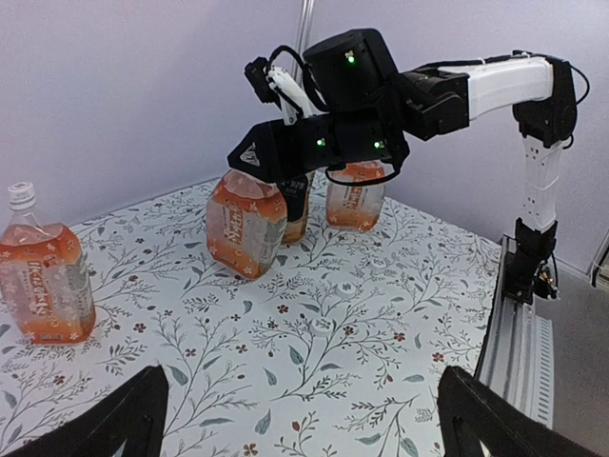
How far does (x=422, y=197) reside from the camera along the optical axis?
88.7 centimetres

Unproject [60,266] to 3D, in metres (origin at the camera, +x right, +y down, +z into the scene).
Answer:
(-0.256, 0.044, 0.277)

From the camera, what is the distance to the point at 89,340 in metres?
0.328

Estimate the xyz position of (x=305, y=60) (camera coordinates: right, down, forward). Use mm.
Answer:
(4, -140, 253)

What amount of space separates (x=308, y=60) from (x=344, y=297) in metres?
0.346

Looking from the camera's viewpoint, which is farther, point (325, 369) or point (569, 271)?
point (569, 271)

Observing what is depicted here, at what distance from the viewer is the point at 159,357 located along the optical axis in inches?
13.18

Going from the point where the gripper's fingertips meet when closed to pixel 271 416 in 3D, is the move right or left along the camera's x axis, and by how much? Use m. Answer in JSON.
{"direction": "left", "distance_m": 0.032}

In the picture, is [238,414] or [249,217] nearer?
[238,414]

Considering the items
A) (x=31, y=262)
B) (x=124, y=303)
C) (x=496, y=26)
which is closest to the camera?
(x=31, y=262)

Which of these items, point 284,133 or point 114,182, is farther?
point 114,182

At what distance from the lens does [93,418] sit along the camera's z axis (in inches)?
2.29

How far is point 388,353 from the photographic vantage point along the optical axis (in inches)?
15.42

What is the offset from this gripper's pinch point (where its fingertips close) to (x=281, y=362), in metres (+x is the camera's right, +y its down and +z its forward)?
(-0.025, 0.111, 0.268)

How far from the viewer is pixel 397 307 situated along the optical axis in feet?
1.571

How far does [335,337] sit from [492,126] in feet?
2.198

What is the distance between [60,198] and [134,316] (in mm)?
332

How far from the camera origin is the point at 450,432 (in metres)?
0.080

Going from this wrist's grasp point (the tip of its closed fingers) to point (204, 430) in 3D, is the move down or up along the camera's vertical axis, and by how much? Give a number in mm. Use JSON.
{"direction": "down", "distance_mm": 152}

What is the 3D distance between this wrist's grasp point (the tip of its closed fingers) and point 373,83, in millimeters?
245

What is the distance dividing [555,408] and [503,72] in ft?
1.460

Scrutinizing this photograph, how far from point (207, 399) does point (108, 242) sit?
360 mm

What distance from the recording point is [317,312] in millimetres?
447

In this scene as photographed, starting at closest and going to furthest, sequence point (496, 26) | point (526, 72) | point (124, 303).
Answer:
point (526, 72) → point (124, 303) → point (496, 26)

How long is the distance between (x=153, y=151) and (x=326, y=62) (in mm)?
554

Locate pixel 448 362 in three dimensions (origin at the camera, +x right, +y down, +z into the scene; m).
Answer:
(0.199, 0.187, 0.383)

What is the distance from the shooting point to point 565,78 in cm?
30.8
